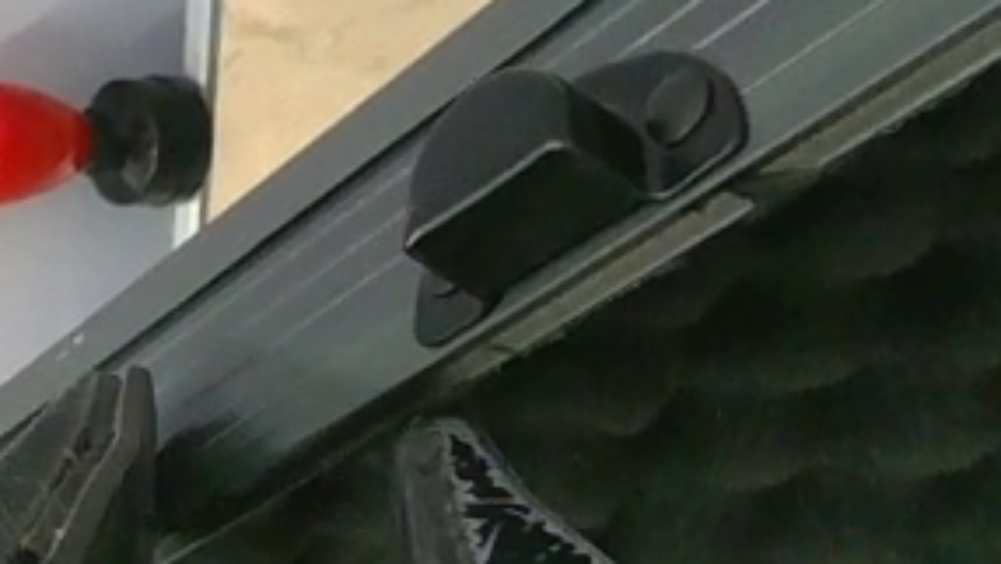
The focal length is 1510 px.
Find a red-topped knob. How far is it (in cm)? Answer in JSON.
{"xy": [12, 138], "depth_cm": 42.3}
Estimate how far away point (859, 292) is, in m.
0.150
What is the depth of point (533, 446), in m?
0.161
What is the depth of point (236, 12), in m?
0.434
